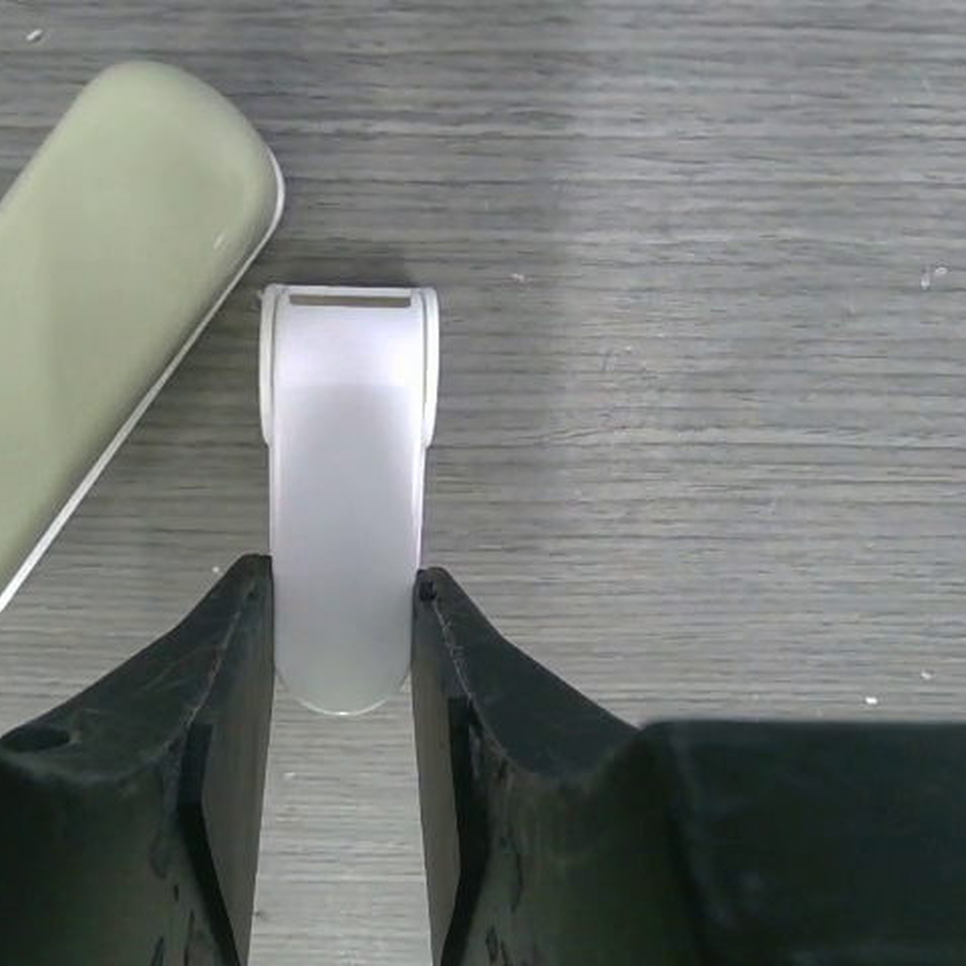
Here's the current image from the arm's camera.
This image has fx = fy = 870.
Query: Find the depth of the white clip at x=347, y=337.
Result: 13.0 centimeters
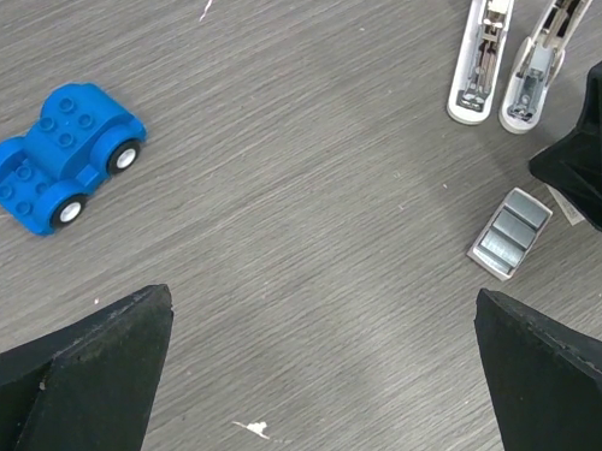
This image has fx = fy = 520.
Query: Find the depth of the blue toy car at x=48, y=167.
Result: 30.7 centimeters
